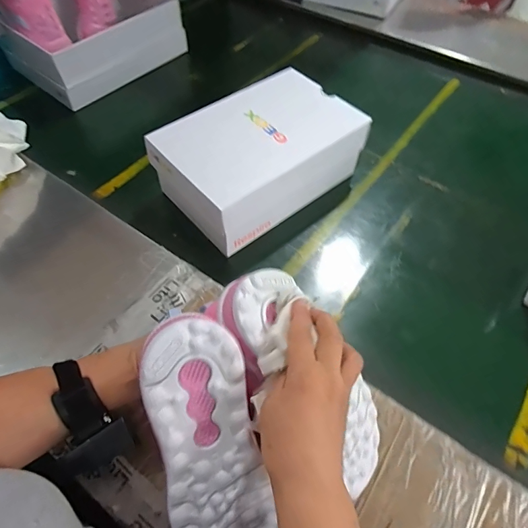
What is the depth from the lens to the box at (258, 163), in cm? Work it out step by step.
Edge pixels: (177, 206), (340, 97)
Physical span across the view: about 31.6 cm
Span in the image = sqrt((340 - 177)^2 + (206 - 97)^2) = 196 px
Focal length: about 380 px
Depth = focal length * physical span / span in the image = 380 * 31.6 / 196 = 61.3 cm
